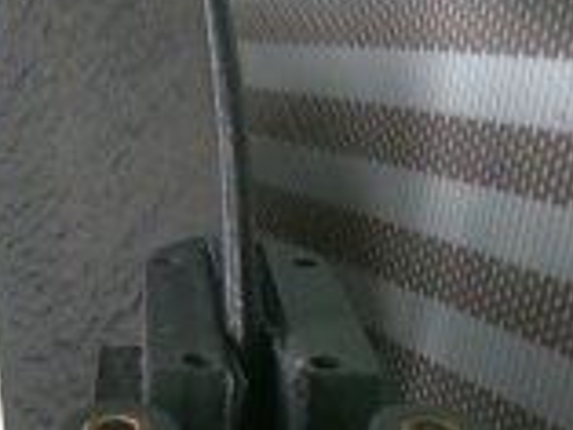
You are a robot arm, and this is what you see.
Less than 4in from the camera: is that where point x=461, y=45 is? -> No
How far away from the viewer does point x=443, y=420 sit (inches)? Roughly is fine. Digits only. -> 3
Is the distance from the camera to point x=509, y=348 smaller than the distance from the camera to point x=348, y=282? -> Yes
What is the direct line distance between point x=461, y=45 and point x=443, y=420 (inches)? Roughly is fine. Digits only. -> 4
Which has the larger distance to the camera, point x=301, y=205 or point x=425, y=307? -> point x=301, y=205
What distance is point x=341, y=34 from the camera at (inches)? Roughly is fine. Digits only. -> 7
What distance is there between point x=341, y=34 and point x=509, y=348 (inches)? Roughly is fine. Digits only. -> 3
